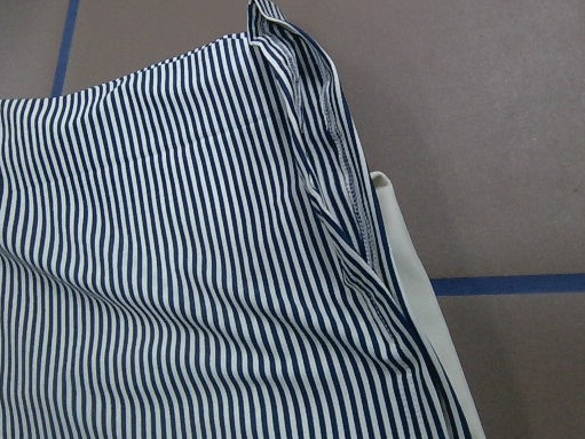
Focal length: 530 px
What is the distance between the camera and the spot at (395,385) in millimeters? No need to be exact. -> about 276 millimeters
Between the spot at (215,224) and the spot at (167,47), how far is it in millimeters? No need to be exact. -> about 162 millimeters
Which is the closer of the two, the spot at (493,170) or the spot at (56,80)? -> the spot at (493,170)
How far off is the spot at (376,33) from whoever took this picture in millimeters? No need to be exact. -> about 363 millimeters
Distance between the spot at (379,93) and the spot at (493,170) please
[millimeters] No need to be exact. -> about 90 millimeters
